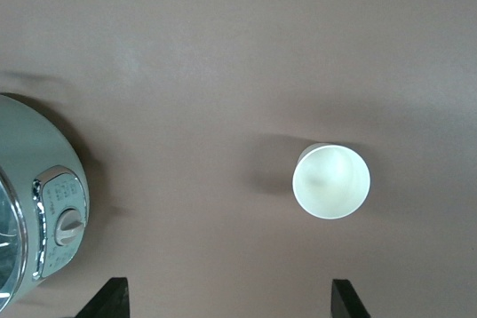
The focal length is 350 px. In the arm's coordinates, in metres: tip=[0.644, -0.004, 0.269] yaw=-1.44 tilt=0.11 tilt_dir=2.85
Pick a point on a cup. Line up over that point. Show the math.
Cup: pixel (334, 172)
Spot straight below the gripper: (253, 175)
Error right in the image ≈ 0.099 m
Error up in the image ≈ 0.005 m
Image right, in the arm's axes = (cos(yaw), sin(yaw)) = (cos(-1.44), sin(-1.44)) = (0.130, -0.991)
Image up, in the arm's axes = (-sin(yaw), cos(yaw)) = (0.991, 0.130)
Move = error right · image right + error up · image up = 0.099 · (0.130, -0.991) + 0.005 · (0.991, 0.130) = (0.018, -0.097) m
Goal = tip + move = (0.644, -0.004) + (0.018, -0.097) = (0.662, -0.101) m
Length of the move = √(0.018² + (-0.097)²) = 0.099 m
Lined up before the move (within 0.02 m)? 0.099 ≥ 0.02, so no
